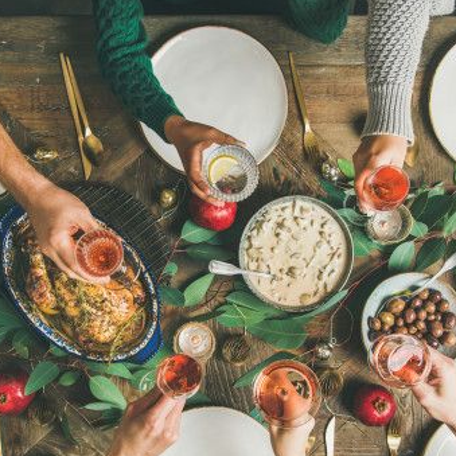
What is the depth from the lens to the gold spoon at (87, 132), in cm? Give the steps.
Edge pixels: (62, 57), (101, 158)
Real size across the line of sight: about 25.3 cm
Size in the image = sqrt((101 - 62)^2 + (158 - 57)^2) = 108 px
Focal length: about 580 px
Depth = focal length * real size / size in the image = 580 * 25.3 / 108 = 135.9 cm
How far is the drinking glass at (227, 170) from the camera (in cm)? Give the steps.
Edge pixels: (231, 144), (231, 202)
Real size across the line of sight: about 12.1 cm
Size in the image = 202 - 144 = 58 px
Depth = focal length * real size / size in the image = 580 * 12.1 / 58 = 121.0 cm
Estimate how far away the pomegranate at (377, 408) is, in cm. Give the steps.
Edge pixels: (353, 405), (396, 405)
Real size across the line of sight: about 9.7 cm
Size in the image = 396 - 353 = 43 px
Depth = focal length * real size / size in the image = 580 * 9.7 / 43 = 130.8 cm
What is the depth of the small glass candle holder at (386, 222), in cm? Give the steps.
Edge pixels: (365, 224), (413, 224)
Real size across the line of sight: about 11.1 cm
Size in the image = 413 - 365 = 48 px
Depth = focal length * real size / size in the image = 580 * 11.1 / 48 = 134.1 cm
